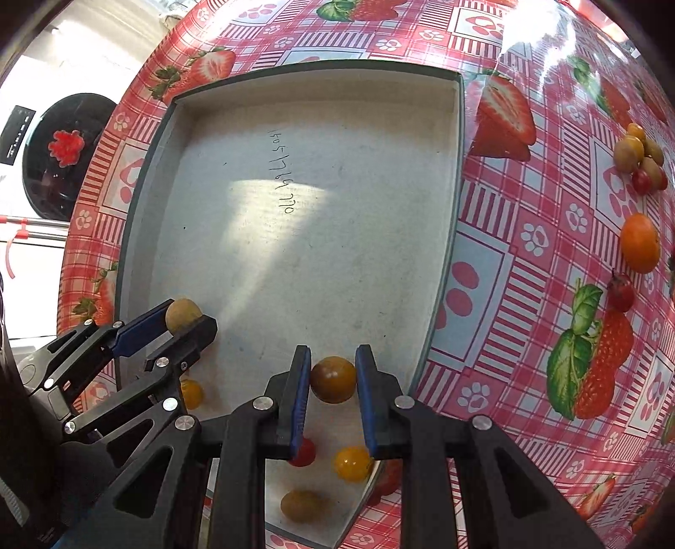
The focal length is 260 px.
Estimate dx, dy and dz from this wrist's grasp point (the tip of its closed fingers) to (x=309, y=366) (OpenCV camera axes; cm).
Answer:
(-1.1, -0.1, -1.7)

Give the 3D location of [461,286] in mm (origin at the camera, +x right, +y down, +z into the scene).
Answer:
(68, -1, 122)

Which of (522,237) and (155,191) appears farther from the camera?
(155,191)

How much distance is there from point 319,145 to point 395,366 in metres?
0.13

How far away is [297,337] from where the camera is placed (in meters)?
0.14

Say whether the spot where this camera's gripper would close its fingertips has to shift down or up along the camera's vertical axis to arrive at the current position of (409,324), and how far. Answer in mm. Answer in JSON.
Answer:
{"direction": "up", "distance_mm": 18}

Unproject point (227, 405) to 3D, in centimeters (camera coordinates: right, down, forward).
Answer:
(-7.1, 8.0, 15.6)

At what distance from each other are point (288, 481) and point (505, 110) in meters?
0.29

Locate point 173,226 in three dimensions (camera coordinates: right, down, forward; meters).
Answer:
(-0.122, -0.048, 0.171)

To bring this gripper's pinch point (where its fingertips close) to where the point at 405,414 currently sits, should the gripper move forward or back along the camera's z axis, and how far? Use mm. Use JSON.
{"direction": "back", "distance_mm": 57}

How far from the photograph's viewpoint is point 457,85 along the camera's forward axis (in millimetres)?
90

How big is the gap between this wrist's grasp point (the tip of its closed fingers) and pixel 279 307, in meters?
0.04

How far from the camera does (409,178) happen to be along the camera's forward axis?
124 millimetres

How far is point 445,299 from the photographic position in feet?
0.41

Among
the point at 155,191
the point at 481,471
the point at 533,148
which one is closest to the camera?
the point at 481,471

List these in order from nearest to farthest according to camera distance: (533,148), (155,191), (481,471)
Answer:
(481,471) → (533,148) → (155,191)

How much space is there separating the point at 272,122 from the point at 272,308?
0.404 ft

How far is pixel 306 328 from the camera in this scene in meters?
0.14

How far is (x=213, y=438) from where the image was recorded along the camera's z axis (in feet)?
0.21

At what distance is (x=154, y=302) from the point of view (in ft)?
0.58

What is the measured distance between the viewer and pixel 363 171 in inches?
5.14

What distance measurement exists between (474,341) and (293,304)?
0.10m

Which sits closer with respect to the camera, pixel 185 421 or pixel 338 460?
pixel 185 421

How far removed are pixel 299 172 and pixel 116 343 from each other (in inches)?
5.89

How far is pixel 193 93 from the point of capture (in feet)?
0.45

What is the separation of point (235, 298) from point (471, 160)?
16.2 centimetres

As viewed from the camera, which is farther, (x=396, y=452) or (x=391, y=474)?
(x=391, y=474)
